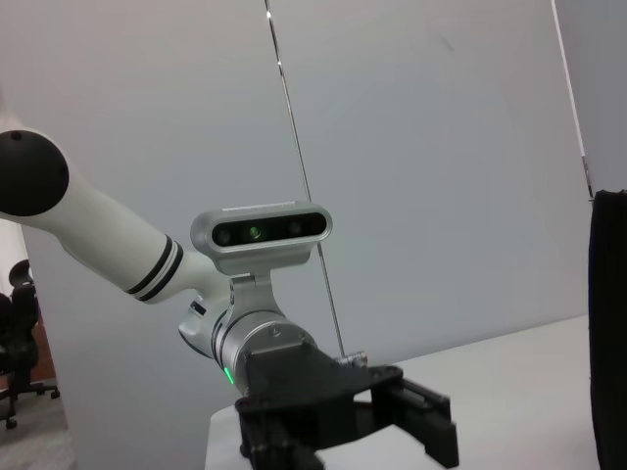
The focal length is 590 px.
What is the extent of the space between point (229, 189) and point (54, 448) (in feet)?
7.383

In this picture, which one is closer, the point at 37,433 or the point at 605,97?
the point at 605,97

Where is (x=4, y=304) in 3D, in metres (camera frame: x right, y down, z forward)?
(-1.751, 0.376, 3.324)

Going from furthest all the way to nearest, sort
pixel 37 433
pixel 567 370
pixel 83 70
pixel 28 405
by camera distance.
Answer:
pixel 28 405 → pixel 37 433 → pixel 83 70 → pixel 567 370

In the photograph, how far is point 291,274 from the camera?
0.839 meters

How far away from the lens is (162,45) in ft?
2.651

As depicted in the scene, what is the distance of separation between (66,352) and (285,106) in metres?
0.448

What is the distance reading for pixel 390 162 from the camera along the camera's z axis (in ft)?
2.774

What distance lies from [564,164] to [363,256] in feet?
1.065

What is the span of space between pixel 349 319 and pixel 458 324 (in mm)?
161

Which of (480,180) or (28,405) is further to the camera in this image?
(28,405)

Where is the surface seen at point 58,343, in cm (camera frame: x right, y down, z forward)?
(-35.3, 14.4, 80.7)

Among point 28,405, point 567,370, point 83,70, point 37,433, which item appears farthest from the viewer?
point 28,405

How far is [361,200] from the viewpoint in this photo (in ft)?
2.767

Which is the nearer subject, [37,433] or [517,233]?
[517,233]

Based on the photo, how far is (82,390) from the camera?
81.0 centimetres

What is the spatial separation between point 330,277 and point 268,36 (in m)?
0.346

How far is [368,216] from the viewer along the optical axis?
84.5cm

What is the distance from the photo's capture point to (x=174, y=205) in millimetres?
817

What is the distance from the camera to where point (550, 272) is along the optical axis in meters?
0.879

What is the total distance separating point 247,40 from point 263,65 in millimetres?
39

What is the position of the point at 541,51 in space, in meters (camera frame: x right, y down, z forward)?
(0.318, -0.267, 0.862)

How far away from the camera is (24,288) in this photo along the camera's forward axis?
3384 mm
